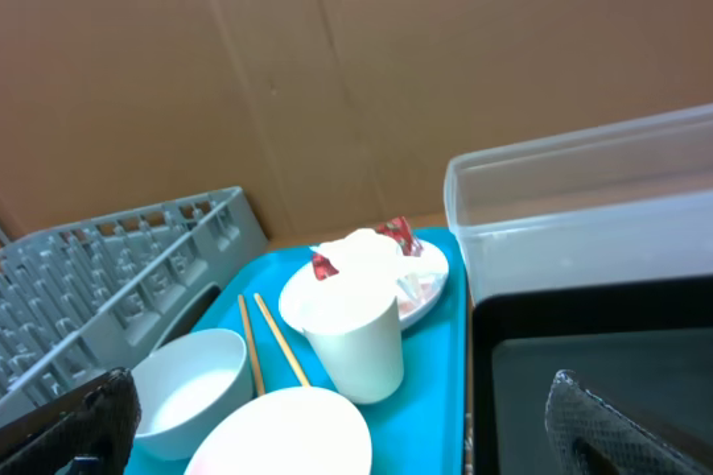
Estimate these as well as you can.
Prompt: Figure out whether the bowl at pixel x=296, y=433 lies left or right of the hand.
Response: I'd say left.

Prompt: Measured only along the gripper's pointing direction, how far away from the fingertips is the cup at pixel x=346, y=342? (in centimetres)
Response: That'd be 17.4 centimetres.

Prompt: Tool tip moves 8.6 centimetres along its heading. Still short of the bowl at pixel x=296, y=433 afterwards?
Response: Yes.

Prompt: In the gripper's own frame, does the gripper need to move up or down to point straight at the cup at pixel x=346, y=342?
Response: To aim directly at the cup at pixel x=346, y=342, the end effector must shift, in its own frame, down.

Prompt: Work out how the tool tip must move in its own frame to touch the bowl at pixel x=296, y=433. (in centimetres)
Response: Shift 3.3 centimetres to the left, 18.8 centimetres down and 15.0 centimetres forward.

